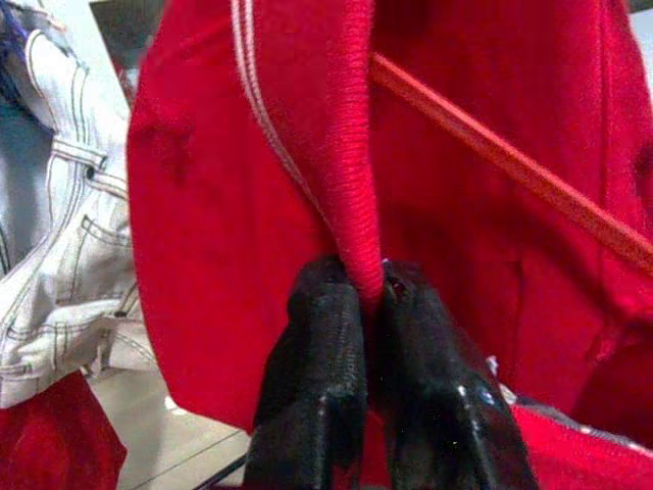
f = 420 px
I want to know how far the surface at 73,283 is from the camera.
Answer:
0.265 m
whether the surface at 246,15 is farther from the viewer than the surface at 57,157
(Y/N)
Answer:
N
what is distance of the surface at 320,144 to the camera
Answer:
0.074 m
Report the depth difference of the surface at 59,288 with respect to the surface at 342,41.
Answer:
0.196 m
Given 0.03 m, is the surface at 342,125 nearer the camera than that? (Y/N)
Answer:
N
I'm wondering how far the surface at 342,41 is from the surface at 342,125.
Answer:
0.014 m
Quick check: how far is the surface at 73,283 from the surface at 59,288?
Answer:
0.010 m
